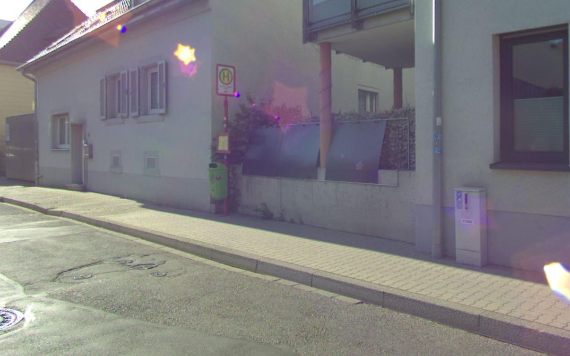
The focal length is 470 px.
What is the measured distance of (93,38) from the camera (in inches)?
564

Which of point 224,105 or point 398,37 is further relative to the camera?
point 224,105

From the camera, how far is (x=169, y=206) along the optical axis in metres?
11.3

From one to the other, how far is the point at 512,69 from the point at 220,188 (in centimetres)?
594

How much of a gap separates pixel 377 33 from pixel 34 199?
412 inches

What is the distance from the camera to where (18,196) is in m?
14.5

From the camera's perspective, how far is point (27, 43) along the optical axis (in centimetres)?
2913

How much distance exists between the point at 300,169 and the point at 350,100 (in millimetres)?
6561

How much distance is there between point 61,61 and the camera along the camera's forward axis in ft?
55.1

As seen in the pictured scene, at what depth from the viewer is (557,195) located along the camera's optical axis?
4.99 metres

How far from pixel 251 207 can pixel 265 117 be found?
5.90ft

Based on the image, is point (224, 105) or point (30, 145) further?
point (30, 145)

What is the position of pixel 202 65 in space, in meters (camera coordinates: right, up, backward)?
(-1.78, 2.39, -10.29)

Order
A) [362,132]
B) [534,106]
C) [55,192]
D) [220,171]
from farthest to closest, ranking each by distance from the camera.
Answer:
[55,192], [220,171], [362,132], [534,106]

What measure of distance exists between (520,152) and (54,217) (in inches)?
372

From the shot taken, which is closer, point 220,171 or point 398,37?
point 398,37

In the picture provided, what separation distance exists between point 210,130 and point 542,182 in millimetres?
6893

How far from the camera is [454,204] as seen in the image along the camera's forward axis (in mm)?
5862

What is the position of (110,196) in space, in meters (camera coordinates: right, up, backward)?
(-4.74, -0.48, -13.41)

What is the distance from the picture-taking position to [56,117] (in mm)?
18290

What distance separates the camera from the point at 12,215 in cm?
1123

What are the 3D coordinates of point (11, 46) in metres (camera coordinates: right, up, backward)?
(-15.86, 7.51, -28.15)

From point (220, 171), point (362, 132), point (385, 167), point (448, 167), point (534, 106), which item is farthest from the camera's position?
point (220, 171)
